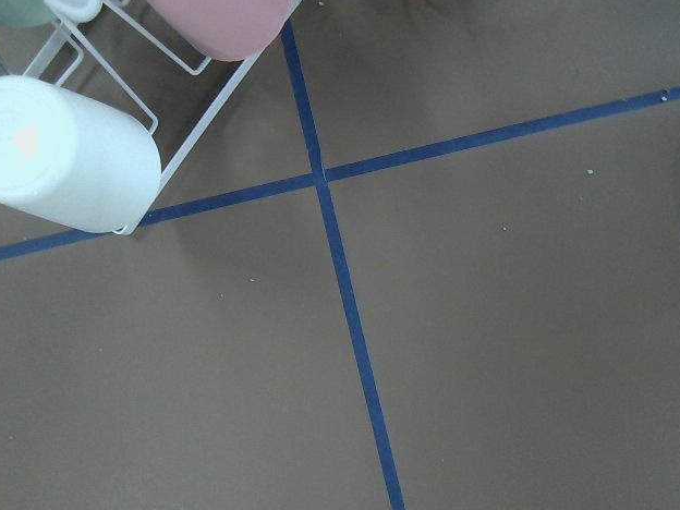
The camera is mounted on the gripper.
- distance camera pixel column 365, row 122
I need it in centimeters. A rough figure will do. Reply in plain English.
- I'd say 38 cm.
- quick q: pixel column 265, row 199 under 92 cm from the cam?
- Yes
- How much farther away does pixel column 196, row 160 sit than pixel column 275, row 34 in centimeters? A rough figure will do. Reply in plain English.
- It's 7 cm deeper.
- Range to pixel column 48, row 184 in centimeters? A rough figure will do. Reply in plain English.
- Close to 23 cm.
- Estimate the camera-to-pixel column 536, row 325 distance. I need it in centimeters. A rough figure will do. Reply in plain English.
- Somewhere near 38 cm.
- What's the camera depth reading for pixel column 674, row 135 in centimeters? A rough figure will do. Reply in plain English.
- Maybe 38 cm.
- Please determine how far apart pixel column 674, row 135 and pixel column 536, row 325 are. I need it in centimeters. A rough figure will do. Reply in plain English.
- It comes to 17 cm.
